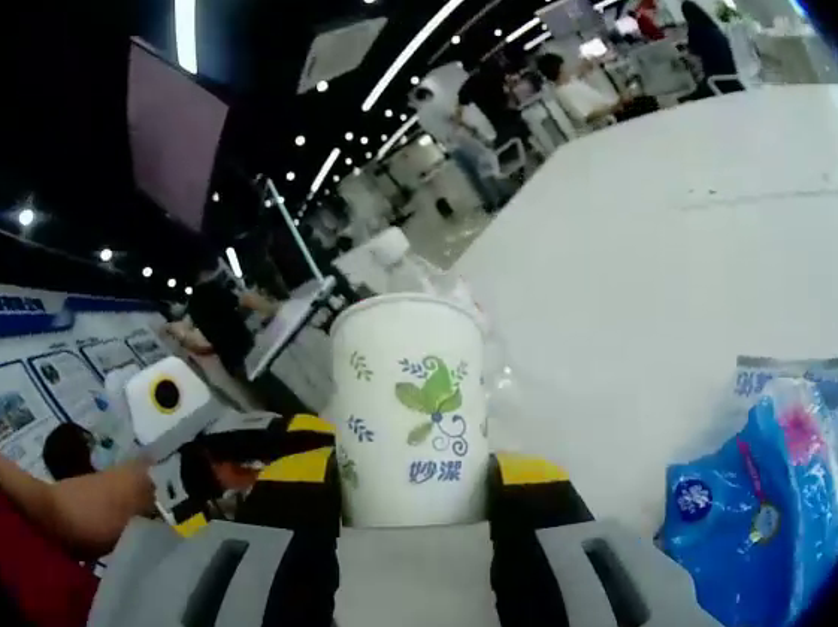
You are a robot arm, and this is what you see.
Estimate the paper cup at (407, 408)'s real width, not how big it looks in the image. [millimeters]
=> 53 mm
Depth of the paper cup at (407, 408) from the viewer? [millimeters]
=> 94 mm
